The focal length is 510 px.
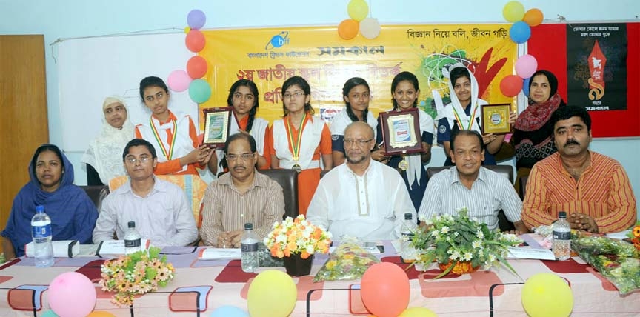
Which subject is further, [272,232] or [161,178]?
[161,178]

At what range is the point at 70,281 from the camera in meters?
2.06

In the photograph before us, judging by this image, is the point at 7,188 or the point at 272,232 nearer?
the point at 272,232

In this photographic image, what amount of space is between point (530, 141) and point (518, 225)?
4.26 ft

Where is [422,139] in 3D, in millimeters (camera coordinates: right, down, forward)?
(922, -170, 4613)

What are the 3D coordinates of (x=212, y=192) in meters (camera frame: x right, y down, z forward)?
(-0.71, 0.23, 3.38)

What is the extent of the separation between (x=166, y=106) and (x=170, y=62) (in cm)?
104

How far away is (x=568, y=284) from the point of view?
6.97ft

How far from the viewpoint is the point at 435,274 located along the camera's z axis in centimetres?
229

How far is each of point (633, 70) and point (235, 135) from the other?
14.2ft

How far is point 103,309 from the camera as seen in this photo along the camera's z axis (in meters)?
2.15

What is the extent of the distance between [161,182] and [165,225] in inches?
11.5

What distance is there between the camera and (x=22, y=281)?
2.35 metres

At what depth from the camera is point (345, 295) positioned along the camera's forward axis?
6.89 feet

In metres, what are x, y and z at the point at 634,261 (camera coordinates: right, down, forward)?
(1.35, 0.44, 2.21)

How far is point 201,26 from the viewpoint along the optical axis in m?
5.28

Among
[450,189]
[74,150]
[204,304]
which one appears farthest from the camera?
[74,150]

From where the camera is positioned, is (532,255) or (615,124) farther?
(615,124)

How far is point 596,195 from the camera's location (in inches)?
123

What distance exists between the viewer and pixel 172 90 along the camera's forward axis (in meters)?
5.40

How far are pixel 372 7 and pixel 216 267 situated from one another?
368 centimetres

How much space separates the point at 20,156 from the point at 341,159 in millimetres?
3509

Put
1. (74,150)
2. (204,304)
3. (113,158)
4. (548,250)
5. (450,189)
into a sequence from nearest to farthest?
(204,304), (548,250), (450,189), (113,158), (74,150)
